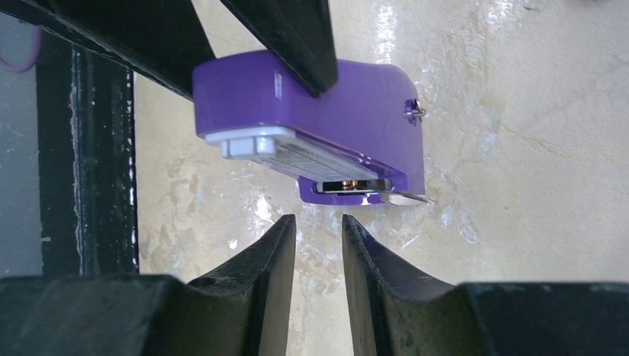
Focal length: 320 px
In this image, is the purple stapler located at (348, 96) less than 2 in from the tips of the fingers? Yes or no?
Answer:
no
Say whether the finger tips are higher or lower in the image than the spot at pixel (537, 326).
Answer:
higher
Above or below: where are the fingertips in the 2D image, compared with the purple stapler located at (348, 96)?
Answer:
below
